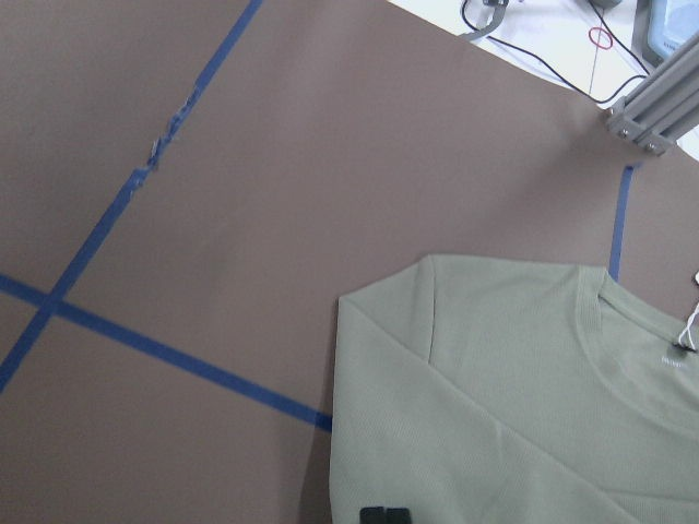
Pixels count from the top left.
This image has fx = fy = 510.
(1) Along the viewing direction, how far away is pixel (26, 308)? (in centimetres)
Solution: 33 centimetres
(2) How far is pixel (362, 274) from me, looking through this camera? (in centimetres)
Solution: 40 centimetres
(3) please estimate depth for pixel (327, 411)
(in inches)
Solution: 14 inches
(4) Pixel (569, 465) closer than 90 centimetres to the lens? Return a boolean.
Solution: true
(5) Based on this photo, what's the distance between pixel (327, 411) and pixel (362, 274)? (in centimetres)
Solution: 11 centimetres
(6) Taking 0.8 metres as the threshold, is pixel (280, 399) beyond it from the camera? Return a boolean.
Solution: false
